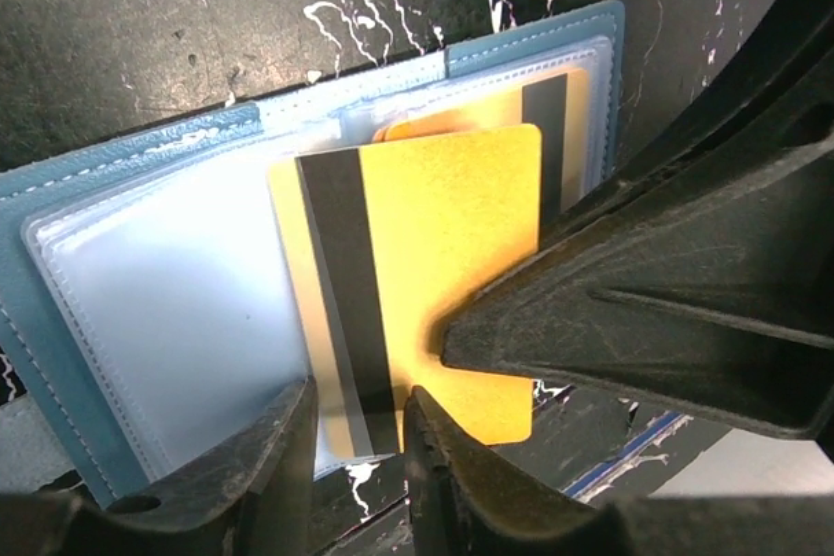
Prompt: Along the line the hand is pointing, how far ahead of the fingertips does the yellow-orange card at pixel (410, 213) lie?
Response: 1.9 centimetres.

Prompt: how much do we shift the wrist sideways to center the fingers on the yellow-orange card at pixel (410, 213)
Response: Right 1.2 centimetres.

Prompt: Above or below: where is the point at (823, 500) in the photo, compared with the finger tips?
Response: Below.

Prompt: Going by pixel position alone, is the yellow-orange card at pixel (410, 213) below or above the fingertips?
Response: Above.

